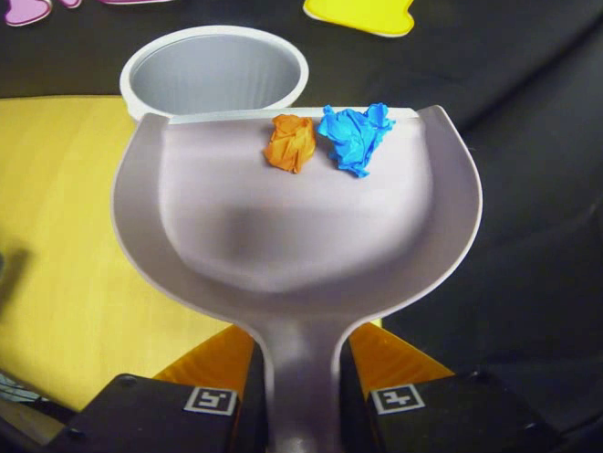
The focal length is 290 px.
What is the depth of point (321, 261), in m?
0.161
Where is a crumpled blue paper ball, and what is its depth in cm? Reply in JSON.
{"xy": [356, 137], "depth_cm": 17.6}
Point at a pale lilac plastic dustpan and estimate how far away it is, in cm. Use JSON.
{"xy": [297, 237], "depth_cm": 16.8}
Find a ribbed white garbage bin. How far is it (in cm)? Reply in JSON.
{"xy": [213, 71], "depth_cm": 38.9}
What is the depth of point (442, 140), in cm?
17.1
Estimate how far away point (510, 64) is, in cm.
33.0
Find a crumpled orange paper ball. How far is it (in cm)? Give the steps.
Location: (290, 142)
Endpoints: (270, 137), (315, 149)
Span in the image = sqrt((315 - 270)^2 + (149 - 137)^2) = 47 px
Physical span: about 2.9 cm
Depth = focal length * physical span / span in the image = 290 * 2.9 / 47 = 17.9 cm
